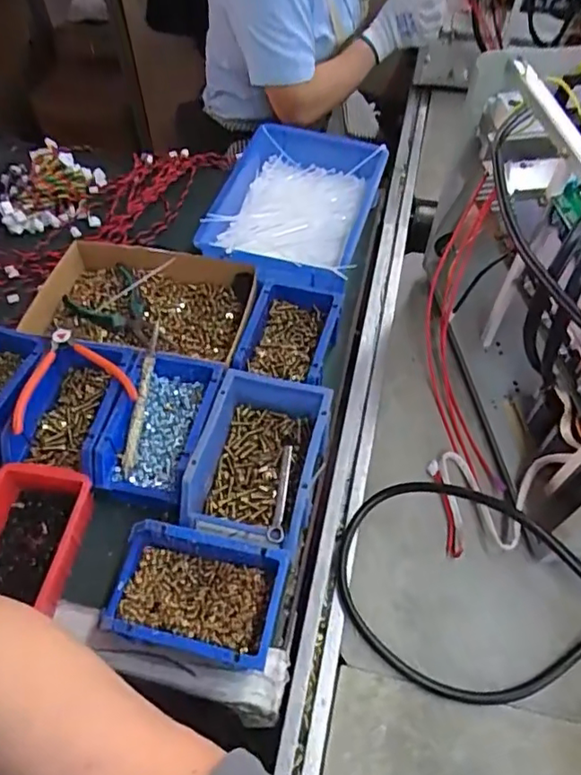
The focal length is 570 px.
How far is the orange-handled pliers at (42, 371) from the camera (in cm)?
62.6
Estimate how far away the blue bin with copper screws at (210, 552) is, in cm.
52.7
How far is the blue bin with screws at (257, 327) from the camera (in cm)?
70.7
